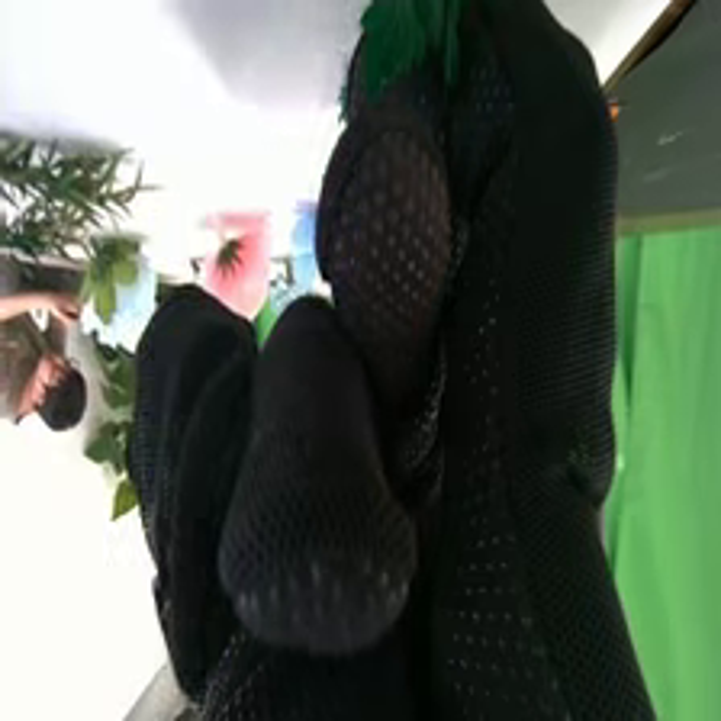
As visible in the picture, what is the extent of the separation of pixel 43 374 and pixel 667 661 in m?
2.63

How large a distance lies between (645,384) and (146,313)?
1.44 m

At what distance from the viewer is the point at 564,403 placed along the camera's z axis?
0.06 meters

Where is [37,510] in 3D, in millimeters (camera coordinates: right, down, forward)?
(-2159, 566, 2379)

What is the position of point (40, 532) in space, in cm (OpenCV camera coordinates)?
(-214.7, 65.2, 239.1)

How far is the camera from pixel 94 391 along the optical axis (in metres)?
2.58

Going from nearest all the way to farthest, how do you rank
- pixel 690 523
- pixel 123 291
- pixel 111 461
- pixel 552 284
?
pixel 552 284 → pixel 123 291 → pixel 690 523 → pixel 111 461

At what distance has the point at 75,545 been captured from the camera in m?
2.54

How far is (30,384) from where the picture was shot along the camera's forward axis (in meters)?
1.67

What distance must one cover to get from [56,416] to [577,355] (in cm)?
219.1

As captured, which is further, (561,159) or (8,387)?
(8,387)

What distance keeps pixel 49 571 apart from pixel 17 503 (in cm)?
32.0

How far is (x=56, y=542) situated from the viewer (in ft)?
8.05

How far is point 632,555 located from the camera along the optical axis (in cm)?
122.3

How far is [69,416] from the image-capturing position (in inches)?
66.13

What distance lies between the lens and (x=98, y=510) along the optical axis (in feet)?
8.71

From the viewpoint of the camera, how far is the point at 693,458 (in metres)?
1.21

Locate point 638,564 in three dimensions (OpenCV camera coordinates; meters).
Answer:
(0.934, 0.396, 1.223)

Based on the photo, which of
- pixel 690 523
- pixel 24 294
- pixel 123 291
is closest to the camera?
pixel 123 291

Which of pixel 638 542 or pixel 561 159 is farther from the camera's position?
pixel 638 542

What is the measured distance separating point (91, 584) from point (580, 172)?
336.8 cm

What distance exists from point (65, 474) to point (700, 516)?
3.46m
